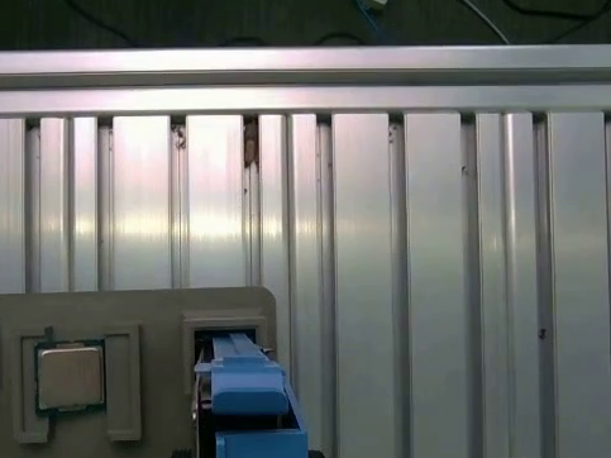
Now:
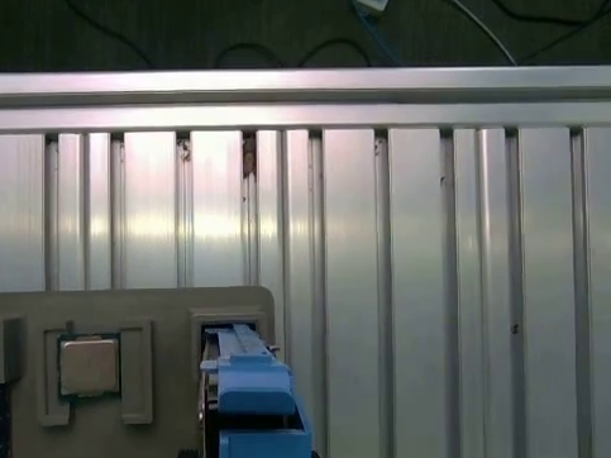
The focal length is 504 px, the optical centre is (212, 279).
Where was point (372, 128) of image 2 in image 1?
[386, 112]
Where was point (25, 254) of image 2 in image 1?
[4, 253]
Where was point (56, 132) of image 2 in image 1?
[37, 116]
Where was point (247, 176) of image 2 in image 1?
[248, 165]
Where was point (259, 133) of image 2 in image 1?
[262, 118]
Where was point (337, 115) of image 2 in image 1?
[347, 98]
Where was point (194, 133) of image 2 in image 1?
[190, 118]
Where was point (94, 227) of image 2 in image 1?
[79, 222]
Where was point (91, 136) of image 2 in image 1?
[77, 120]
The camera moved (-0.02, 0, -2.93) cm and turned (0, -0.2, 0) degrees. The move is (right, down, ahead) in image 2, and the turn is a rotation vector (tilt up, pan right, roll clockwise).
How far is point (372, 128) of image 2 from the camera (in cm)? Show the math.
In image 1: (386, 112)
Lens distortion: small
With the camera's turn undone = (386, 112) rotated by (0, 0.2, 0) degrees = (388, 112)
Parallax in x = 388 - 372 = 16 px
Pixels from centre = 388 - 212 = 176 px
Depth = (focal length * move right - pixels from centre * move ahead) / parallax = (504 * (-0.02) - 176 * (-2.93)) / 16 = (-10.08 - (-515.68)) / 16 = 505.6 / 16 = 31.6 cm
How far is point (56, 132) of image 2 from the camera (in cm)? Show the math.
In image 1: (37, 116)
Lens distortion: small
With the camera's turn undone = (37, 116) rotated by (0, 0.2, 0) degrees = (39, 116)
Parallax in x = 39 - 56 = -17 px
Pixels from centre = 39 - 212 = -173 px
Depth = (focal length * move right - pixels from centre * move ahead) / parallax = (504 * (-0.02) - (-173) * (-2.93)) / (-17) = (-10.08 - 506.89) / (-17) = -516.97 / (-17) = 30.4 cm
